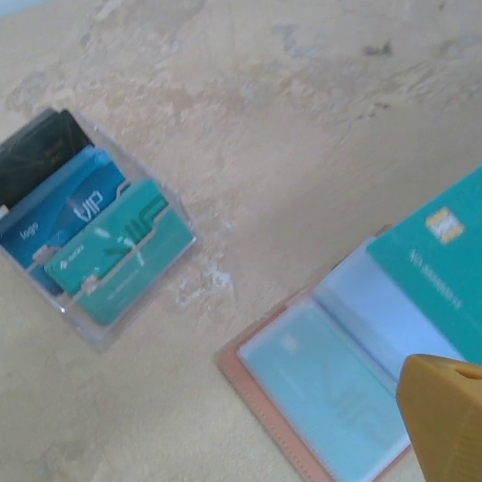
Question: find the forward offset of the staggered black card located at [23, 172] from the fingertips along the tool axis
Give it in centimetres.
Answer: 18 centimetres in the pointing direction.

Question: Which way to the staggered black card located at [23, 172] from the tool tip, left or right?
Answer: Looks like left.

